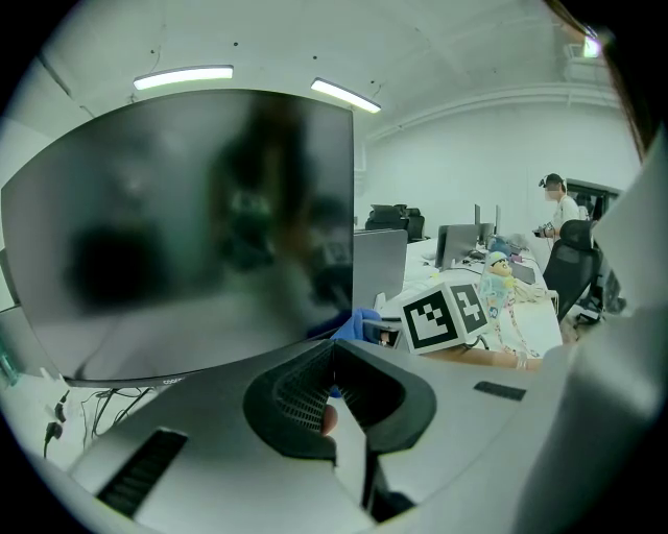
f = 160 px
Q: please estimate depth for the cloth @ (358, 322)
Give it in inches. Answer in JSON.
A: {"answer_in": 10.9}
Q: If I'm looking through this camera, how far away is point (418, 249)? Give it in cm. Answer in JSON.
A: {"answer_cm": 120.8}
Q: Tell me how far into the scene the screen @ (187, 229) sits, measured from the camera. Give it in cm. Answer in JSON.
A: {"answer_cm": 12.2}
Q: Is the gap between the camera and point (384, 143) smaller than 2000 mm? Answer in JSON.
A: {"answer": false}
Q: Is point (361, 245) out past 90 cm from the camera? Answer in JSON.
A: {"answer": false}
